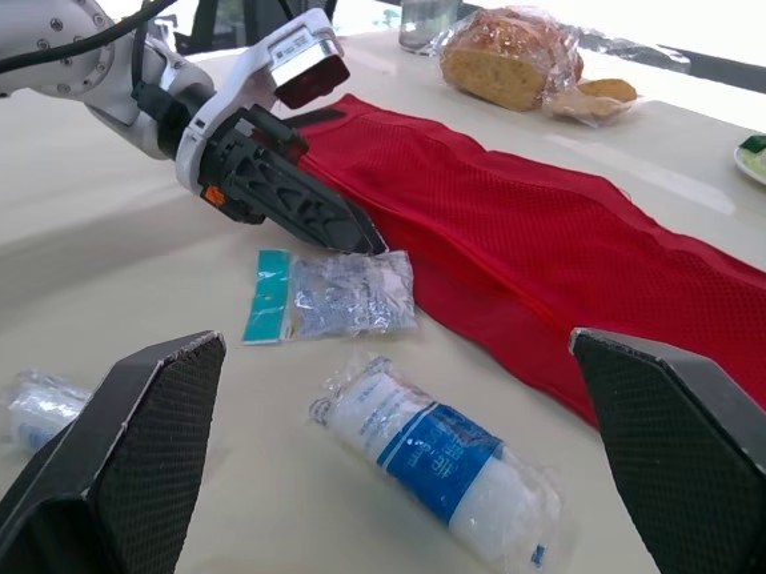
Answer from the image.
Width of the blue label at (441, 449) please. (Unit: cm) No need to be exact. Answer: Approx. 3 centimeters.
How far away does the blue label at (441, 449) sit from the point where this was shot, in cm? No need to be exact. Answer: Approx. 19 centimeters.
